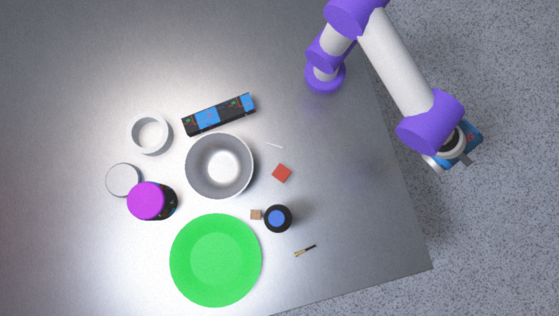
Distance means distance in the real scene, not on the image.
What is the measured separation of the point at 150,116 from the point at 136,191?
7.66 inches

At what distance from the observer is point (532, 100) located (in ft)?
5.469

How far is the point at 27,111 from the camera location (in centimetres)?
104.8

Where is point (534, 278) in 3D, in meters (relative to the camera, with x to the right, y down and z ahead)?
(0.965, 0.457, 1.566)

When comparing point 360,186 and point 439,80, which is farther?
point 439,80

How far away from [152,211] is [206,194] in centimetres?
13.2

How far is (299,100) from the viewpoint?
1032 millimetres

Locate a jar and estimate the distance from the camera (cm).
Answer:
[152,201], 89.6 cm

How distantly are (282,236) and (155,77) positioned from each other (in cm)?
51.3

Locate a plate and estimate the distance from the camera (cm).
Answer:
[214, 260], 97.6 cm

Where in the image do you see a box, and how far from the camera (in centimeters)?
(218, 115), 99.6 centimeters

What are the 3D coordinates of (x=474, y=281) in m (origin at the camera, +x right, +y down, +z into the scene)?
(0.743, 0.469, 1.571)

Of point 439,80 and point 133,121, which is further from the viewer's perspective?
point 439,80

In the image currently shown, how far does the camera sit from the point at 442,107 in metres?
0.649

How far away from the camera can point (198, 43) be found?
1062 millimetres

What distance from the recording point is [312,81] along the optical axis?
1002 millimetres

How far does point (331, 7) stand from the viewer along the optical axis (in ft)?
2.086

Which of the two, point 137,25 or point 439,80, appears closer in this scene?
point 137,25

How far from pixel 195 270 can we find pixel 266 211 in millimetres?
263

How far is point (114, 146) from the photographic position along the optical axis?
40.49 inches
